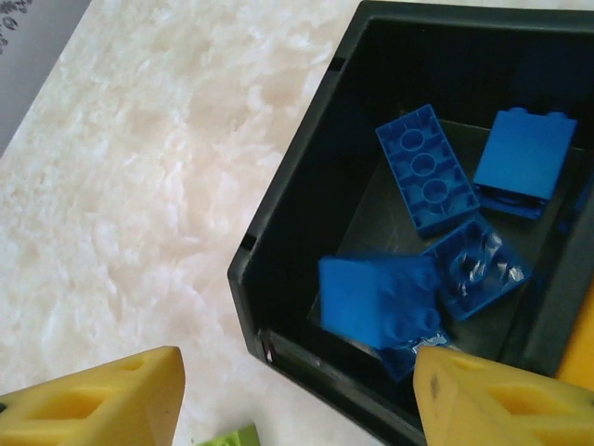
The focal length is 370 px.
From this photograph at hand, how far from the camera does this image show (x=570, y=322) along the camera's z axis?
0.340 ft

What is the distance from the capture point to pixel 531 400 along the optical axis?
0.230 feet

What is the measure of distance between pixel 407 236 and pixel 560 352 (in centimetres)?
10.9

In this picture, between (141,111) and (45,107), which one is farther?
(45,107)

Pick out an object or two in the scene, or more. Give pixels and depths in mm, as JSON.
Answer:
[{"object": "black bin", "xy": [288, 214], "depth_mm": 166}]

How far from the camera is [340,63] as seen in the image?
0.536ft

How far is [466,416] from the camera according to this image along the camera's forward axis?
0.220 ft

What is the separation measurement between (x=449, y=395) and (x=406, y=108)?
0.186m

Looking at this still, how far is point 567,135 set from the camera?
156mm

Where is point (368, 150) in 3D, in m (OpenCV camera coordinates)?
(0.041, -0.044, 0.209)

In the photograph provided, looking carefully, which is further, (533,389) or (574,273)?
(574,273)

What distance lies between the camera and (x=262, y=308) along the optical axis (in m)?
0.176

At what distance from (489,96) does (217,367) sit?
22.3 centimetres

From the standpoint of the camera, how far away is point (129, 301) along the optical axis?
0.951 ft

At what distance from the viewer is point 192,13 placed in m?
0.356

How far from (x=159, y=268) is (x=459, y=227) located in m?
0.219

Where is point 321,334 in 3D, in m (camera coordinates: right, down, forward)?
(0.014, 0.062, 0.210)
